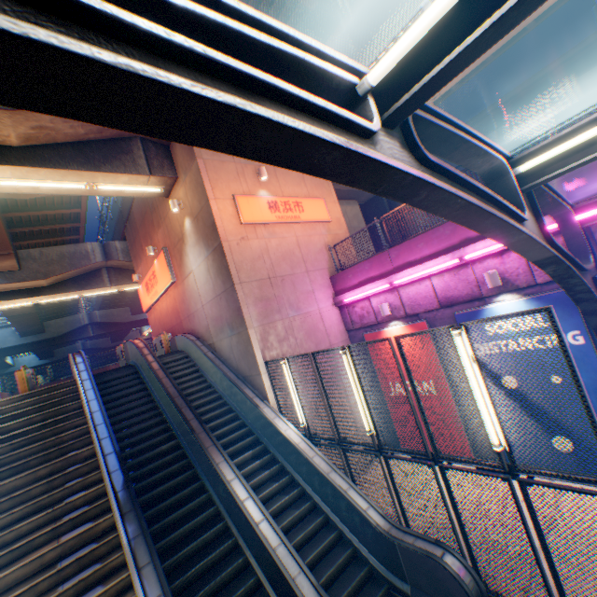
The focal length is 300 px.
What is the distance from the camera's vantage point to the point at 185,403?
28.7 ft

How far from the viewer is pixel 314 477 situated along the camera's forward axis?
7.33 metres

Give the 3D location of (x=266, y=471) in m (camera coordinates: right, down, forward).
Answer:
(-0.86, 4.64, 8.01)

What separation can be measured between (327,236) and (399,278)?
4.36 metres

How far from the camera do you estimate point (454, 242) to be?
841 centimetres

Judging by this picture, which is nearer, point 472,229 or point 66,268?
point 472,229

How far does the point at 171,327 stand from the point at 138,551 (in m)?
11.7

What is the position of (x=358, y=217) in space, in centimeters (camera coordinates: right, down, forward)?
(397, -533, 1970)

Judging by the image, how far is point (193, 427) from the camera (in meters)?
7.87

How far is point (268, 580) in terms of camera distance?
5.70 metres

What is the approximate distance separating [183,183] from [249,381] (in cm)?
777

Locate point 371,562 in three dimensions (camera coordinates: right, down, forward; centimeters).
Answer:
(152, 550, 621)

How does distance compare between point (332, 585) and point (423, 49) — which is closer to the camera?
point (423, 49)

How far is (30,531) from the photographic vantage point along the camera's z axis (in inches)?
240

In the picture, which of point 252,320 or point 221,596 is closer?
point 221,596

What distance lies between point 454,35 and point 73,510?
970 cm

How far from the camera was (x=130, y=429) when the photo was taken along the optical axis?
900cm

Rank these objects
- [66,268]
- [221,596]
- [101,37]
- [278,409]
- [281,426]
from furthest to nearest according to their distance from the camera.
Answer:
1. [66,268]
2. [278,409]
3. [281,426]
4. [221,596]
5. [101,37]

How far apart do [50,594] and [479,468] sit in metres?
7.66

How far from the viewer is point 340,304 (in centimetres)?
1186

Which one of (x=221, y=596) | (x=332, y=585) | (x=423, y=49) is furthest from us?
(x=332, y=585)

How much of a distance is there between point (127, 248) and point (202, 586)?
831 inches

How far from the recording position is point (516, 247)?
3715mm
